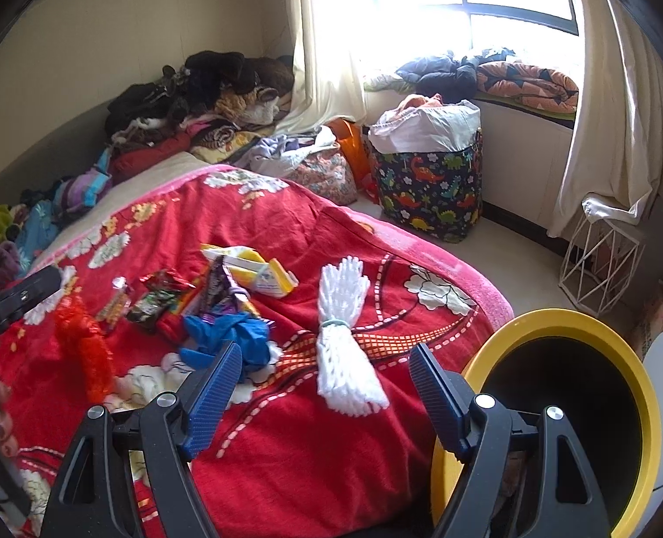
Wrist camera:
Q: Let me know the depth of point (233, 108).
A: ~135 centimetres
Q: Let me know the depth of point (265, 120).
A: ~148 centimetres
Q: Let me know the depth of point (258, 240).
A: ~34 centimetres
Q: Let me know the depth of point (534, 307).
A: ~82 centimetres
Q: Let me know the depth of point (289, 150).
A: ~124 centimetres
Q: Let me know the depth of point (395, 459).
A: ~16 centimetres
